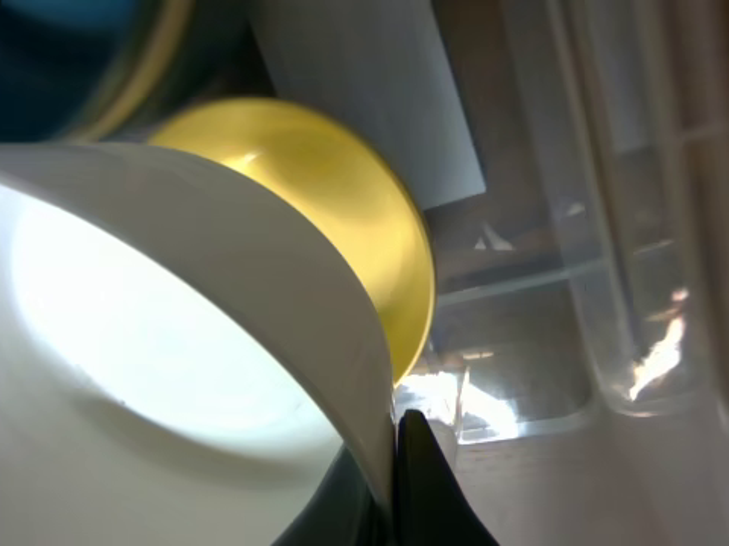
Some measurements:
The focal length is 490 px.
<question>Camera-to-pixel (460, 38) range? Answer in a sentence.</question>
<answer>It's about 0.183 m away.</answer>
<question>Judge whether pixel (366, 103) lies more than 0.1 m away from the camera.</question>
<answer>Yes.</answer>
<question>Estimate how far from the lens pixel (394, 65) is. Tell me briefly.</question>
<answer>Roughly 0.192 m.</answer>
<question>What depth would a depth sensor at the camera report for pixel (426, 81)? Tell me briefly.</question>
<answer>About 0.190 m.</answer>
